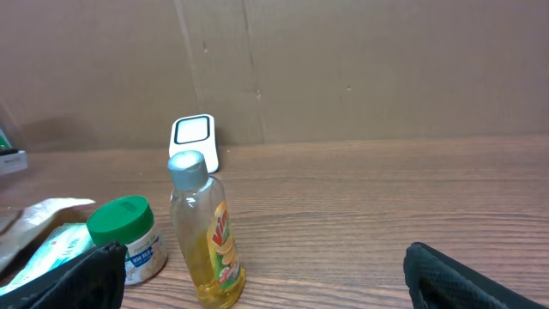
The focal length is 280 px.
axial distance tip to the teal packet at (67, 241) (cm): 21
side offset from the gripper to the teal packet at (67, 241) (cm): 28 left
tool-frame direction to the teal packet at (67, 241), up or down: down
